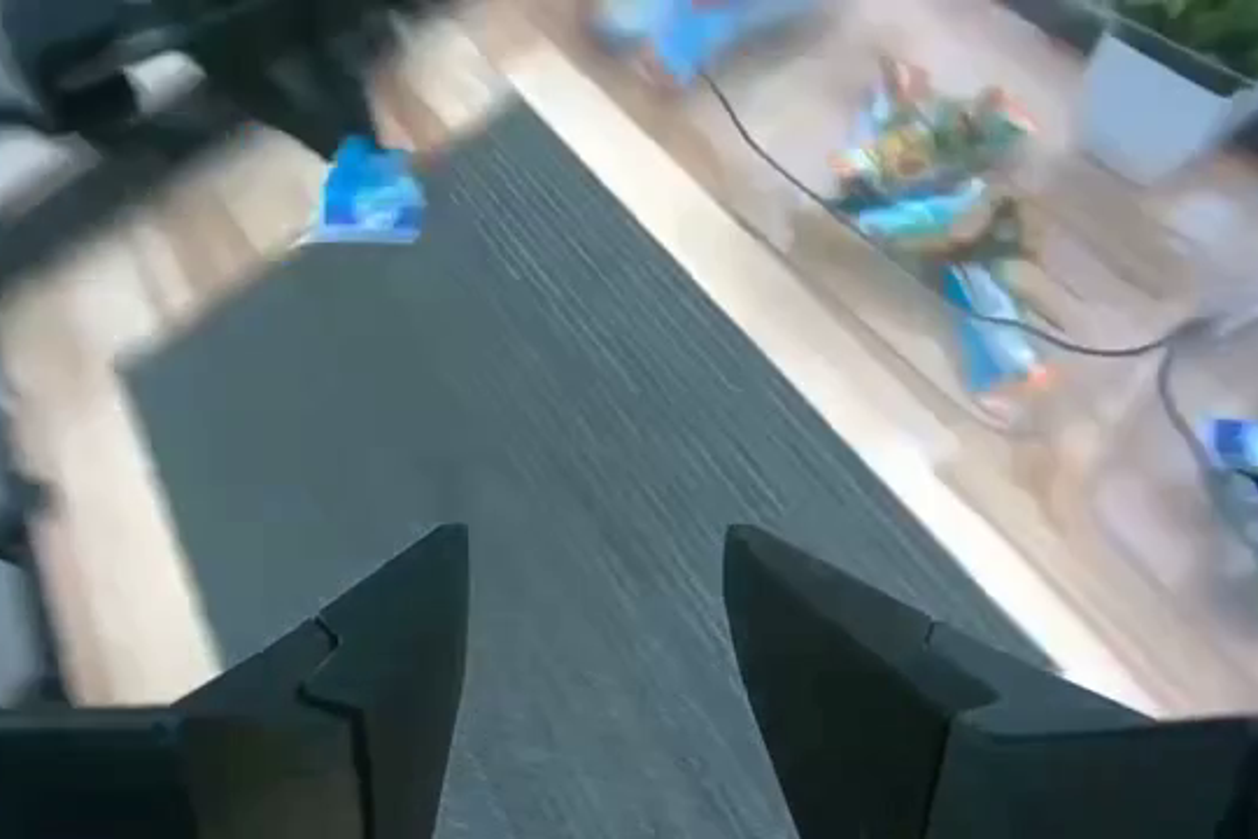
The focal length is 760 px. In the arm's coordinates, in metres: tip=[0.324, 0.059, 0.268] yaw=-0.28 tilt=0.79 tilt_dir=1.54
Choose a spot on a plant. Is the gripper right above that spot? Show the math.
Plant: at (1231, 43)
Where the gripper would land: (687, 688)
Offset right in the picture: about 0.264 m
Offset up in the picture: about 0.266 m
Picture right, in the arm's axes = (cos(yaw), sin(yaw)) = (cos(-0.28), sin(-0.28)) = (0.961, -0.276)
Picture up, in the arm's axes = (-sin(yaw), cos(yaw)) = (0.276, 0.961)
Move = offset right * picture right + offset up * picture up = 0.264 * (0.961, -0.276) + 0.266 * (0.276, 0.961) = (0.327, 0.183) m
Goal = tip + move = (0.324, 0.059) + (0.327, 0.183) = (0.651, 0.242) m
Length of the move = sqrt(0.327^2 + 0.183^2) = 0.375 m
Lined up (within 0.02 m)? 0.375 >= 0.02, so no
